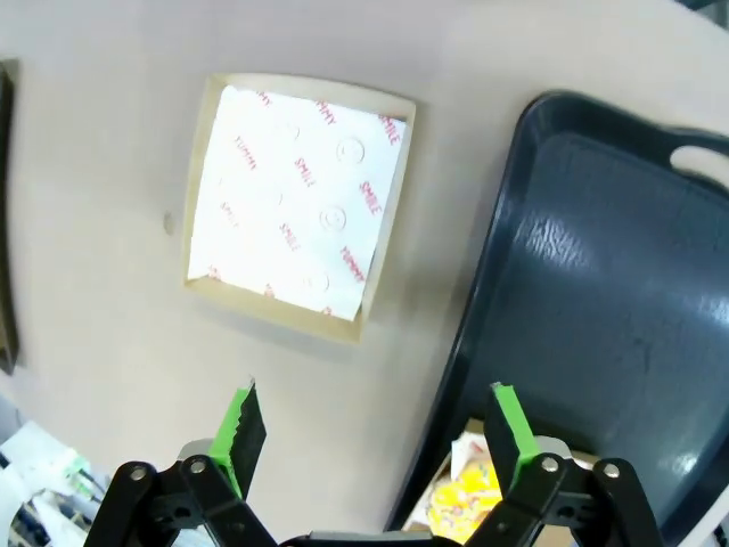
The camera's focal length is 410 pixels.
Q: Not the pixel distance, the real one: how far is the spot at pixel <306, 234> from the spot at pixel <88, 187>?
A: around 213 mm
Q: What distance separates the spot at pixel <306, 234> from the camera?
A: around 263 mm
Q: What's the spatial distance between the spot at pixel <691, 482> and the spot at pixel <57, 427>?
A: around 727 mm
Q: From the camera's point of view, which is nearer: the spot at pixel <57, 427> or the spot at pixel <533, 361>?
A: the spot at pixel <533, 361>
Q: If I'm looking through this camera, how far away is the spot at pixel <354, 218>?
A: around 255 mm
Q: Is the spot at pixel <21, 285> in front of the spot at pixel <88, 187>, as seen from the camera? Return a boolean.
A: false
